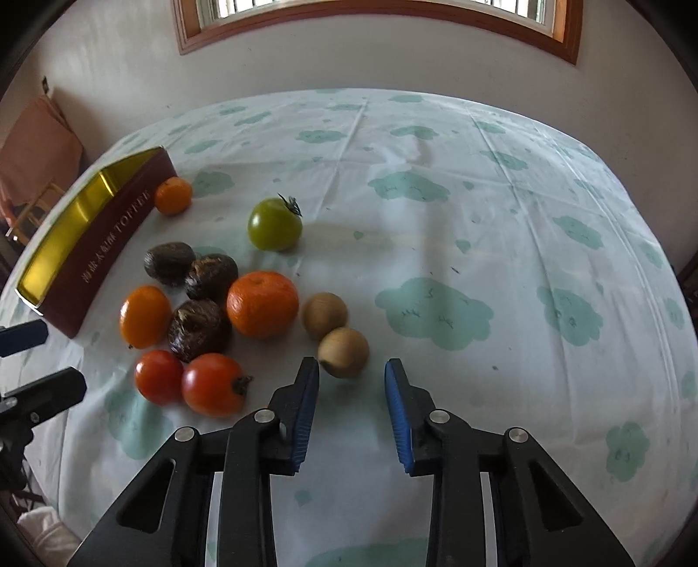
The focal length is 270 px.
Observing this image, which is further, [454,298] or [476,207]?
[476,207]

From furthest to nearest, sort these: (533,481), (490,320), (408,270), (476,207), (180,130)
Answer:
(180,130) → (476,207) → (408,270) → (490,320) → (533,481)

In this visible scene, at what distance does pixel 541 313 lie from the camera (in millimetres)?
147

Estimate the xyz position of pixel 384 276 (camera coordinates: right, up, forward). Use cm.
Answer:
(2.2, 1.2, 16.6)

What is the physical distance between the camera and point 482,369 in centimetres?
13.1

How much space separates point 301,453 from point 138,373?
10.3 centimetres

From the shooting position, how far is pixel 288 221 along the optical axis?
162 mm

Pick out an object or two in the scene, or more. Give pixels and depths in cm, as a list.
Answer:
- round mandarin [262,304]: 12.5 cm
- tabletop [501,217]: 19.8 cm
- oval orange [144,315]: 12.6 cm
- green tomato [274,224]: 16.0 cm

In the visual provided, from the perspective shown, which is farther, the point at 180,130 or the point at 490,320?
the point at 180,130

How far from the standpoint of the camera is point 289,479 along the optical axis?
104 mm

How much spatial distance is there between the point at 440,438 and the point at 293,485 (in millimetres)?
79

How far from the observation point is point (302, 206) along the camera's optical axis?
0.209m

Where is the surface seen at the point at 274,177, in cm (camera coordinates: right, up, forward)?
(-7.3, 11.6, 23.9)

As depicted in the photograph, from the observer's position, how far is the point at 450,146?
0.272 meters

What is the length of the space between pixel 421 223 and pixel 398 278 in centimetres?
5.7

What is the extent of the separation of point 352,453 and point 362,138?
0.314 meters

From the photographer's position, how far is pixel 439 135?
29.0 centimetres

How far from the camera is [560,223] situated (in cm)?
19.8
